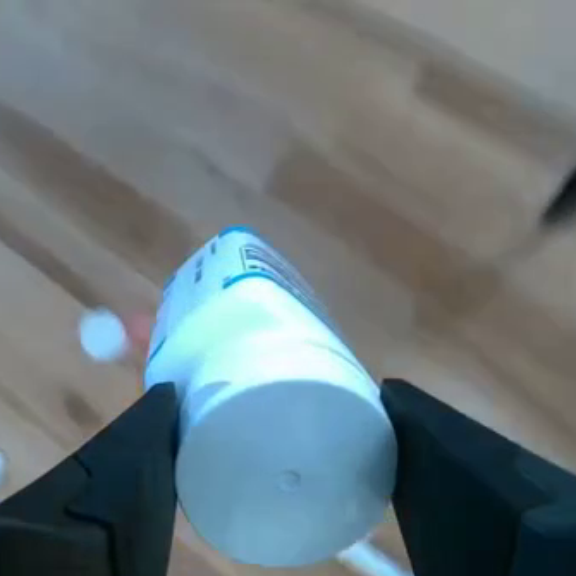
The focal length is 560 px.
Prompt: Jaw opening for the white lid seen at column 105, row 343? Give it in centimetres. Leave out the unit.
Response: 2.7

